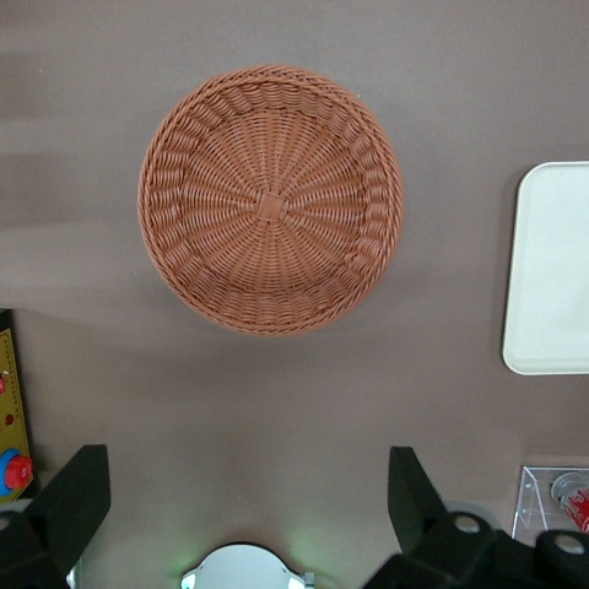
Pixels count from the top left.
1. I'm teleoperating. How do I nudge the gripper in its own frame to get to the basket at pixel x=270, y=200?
Left 0.2 in, up 4.0 in, forward 16.5 in.
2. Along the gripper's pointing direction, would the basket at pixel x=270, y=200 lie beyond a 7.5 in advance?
Yes.
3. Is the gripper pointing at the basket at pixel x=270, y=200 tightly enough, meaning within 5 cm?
No.
